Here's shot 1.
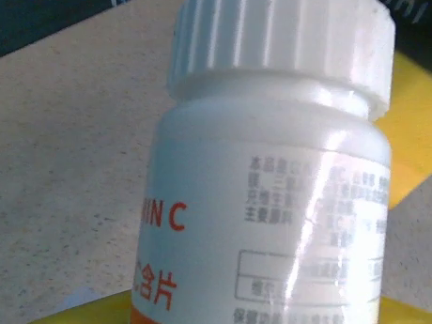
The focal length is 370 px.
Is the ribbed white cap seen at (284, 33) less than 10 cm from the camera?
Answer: yes
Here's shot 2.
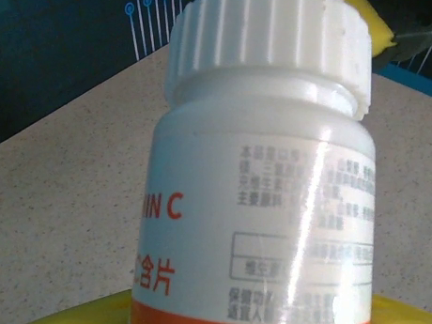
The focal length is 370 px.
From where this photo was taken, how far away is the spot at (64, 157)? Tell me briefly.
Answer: Close to 45.8 cm.
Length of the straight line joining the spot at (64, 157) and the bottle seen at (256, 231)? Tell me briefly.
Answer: Around 45.1 cm, point to point.
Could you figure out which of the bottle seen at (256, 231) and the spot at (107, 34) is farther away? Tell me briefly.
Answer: My answer is the spot at (107, 34).
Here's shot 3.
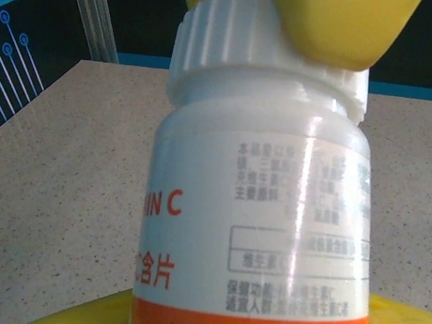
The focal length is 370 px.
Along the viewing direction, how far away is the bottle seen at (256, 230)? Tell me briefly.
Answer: The bottle seen at (256, 230) sits about 5.1 cm away.
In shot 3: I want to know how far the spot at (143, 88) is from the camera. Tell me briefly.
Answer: About 62.2 cm from the camera.
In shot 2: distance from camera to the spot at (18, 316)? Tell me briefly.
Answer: 32.9 cm.
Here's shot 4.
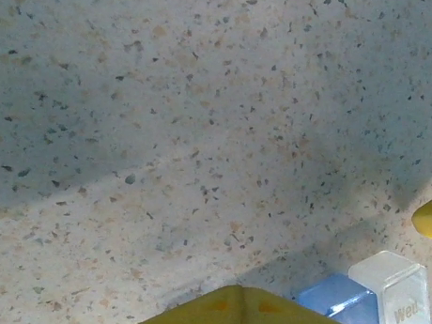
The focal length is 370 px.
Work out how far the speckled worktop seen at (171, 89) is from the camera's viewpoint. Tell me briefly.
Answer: It's roughly 12.7 cm from the lens.
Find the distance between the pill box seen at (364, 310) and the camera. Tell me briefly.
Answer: About 14.5 cm.
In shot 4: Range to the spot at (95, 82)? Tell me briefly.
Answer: Roughly 11.8 cm from the viewpoint.
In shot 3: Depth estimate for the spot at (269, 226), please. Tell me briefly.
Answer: I'd estimate 5.2 cm.
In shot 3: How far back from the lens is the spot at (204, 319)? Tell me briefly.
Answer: Roughly 5.0 cm.
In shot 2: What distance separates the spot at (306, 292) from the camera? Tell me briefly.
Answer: Close to 4.9 cm.
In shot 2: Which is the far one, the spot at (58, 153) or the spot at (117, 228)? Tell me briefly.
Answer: The more distant is the spot at (58, 153).
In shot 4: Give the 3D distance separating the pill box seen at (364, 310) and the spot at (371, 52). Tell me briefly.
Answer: It's about 10.9 cm.
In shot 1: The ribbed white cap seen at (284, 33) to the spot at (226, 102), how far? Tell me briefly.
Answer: About 1.2 cm.
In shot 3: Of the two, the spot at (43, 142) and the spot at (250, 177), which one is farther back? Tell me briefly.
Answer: The spot at (43, 142) is the more distant one.
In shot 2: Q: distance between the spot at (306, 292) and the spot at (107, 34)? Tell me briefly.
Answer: That's roughly 55.0 cm.
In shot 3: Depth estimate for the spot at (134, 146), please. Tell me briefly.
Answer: Maybe 50.0 cm.
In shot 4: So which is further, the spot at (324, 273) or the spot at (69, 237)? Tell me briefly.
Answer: The spot at (324, 273) lies farther out.
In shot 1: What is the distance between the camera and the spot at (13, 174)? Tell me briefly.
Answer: 35.7 cm, roughly.
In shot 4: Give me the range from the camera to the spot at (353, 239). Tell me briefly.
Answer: That's 16.7 cm.
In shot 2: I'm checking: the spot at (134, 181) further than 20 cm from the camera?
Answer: yes
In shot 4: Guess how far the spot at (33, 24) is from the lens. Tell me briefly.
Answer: It's roughly 11.0 cm from the lens.
